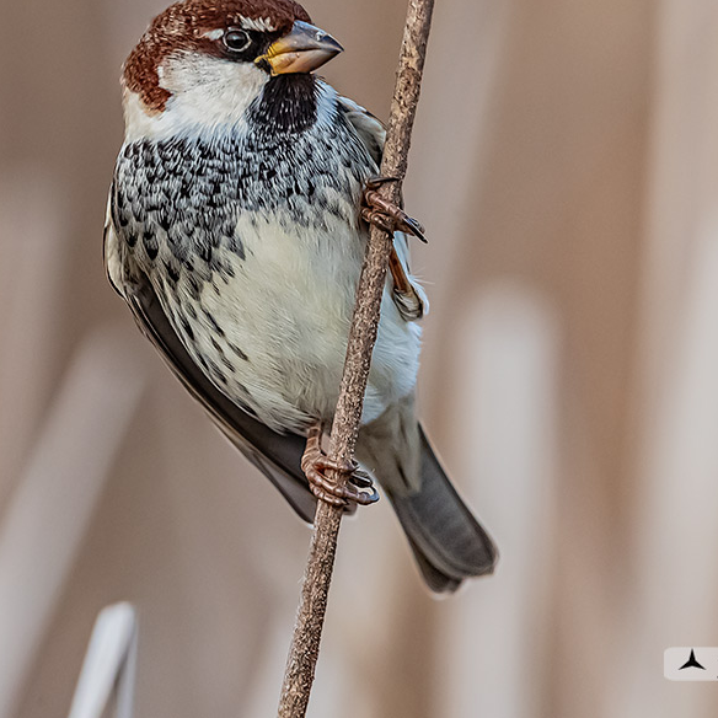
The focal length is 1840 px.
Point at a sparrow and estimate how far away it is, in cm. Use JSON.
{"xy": [276, 260], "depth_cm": 32.2}
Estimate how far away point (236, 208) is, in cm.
32.2
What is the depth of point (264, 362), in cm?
33.9
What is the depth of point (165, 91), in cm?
33.2
